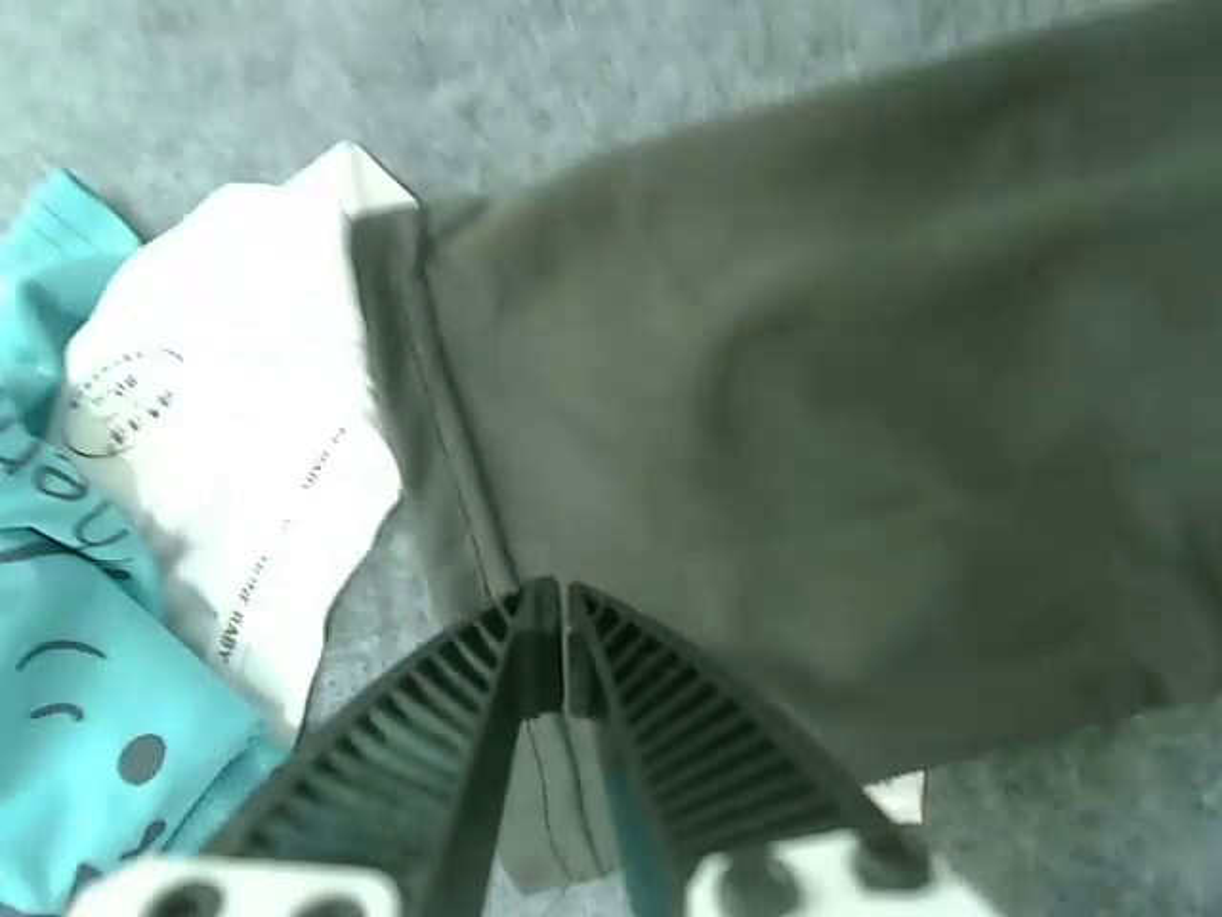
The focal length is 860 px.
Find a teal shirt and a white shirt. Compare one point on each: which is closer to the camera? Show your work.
Teal shirt: pixel (88, 705), depth ≈ 19.1 cm
White shirt: pixel (241, 461), depth ≈ 21.7 cm
Compare the depths: 19.1 < 21.7
Closer to the camera: teal shirt
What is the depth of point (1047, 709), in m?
0.194
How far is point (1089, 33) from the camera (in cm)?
20.7
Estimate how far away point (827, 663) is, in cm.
20.1
